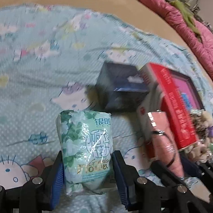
<question>how long is the thing, the green floral tissue pack @ 86,148</question>
<answer>Approximately 0.067 m.</answer>
<question>At what distance from the camera does the green floral tissue pack @ 86,148 appear?</question>
<answer>I'd say 0.106 m.</answer>
